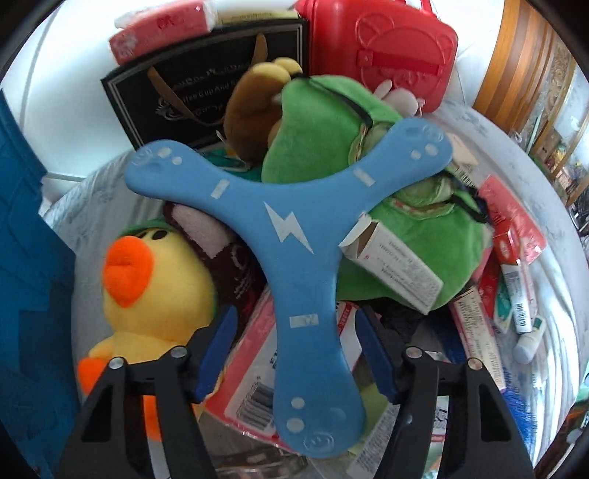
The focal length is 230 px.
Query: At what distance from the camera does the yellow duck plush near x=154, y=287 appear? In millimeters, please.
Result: around 118 millimeters
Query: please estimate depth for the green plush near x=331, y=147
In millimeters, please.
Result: around 140 millimeters
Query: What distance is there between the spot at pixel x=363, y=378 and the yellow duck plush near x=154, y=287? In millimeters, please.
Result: around 143 millimeters
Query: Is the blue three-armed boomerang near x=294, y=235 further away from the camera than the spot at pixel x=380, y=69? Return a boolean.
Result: false
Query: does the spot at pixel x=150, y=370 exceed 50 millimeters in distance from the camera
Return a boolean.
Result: true
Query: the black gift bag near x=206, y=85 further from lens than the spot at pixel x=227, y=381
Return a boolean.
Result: true
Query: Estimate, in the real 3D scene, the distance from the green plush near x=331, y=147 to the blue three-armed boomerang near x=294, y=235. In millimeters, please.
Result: around 67 millimeters
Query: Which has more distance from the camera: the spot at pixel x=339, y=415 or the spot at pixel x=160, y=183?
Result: the spot at pixel x=160, y=183
